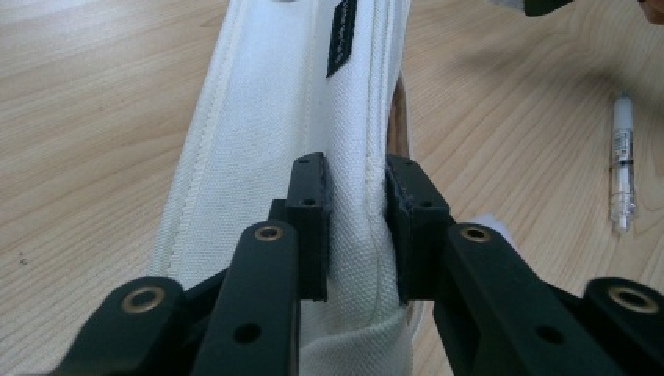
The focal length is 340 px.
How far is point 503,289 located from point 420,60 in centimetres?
22.6

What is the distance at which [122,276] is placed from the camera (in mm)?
139

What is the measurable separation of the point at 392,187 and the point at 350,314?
0.036 meters

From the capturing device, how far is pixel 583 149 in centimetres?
24.6

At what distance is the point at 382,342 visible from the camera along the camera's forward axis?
0.088 m

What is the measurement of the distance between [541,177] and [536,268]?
6.6 centimetres

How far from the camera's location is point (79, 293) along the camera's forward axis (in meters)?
0.132

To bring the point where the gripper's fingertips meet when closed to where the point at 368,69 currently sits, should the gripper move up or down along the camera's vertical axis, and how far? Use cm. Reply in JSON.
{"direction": "up", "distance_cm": 4.3}

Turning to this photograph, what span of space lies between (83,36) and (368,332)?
8.62 inches

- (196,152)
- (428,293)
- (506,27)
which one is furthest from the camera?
(506,27)

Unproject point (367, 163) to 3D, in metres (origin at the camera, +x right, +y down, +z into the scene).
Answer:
(0.010, -0.007, 0.101)

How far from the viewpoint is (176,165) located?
167 mm

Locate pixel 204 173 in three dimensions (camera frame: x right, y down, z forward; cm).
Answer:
(-6.2, -0.7, 16.6)

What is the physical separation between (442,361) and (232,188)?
0.125 m

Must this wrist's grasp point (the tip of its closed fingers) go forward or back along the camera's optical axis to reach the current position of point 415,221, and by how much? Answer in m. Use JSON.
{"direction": "back", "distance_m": 0.033}

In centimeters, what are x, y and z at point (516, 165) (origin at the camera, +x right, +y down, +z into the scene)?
(12.1, -1.5, 22.2)

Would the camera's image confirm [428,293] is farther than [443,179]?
No

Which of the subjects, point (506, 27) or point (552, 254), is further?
point (506, 27)

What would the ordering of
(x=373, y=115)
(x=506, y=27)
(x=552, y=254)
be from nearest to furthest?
(x=373, y=115) < (x=552, y=254) < (x=506, y=27)

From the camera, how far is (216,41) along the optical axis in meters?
0.211

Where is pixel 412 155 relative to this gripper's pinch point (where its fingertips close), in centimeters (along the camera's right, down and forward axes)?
(3.9, -2.1, 9.4)

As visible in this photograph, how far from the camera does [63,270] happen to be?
0.442ft

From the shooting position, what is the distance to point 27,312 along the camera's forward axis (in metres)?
0.126

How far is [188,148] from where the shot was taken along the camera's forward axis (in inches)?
6.72

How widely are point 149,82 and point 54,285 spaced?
0.364 feet

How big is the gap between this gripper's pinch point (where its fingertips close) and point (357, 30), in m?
0.061

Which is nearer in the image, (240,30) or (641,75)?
(240,30)
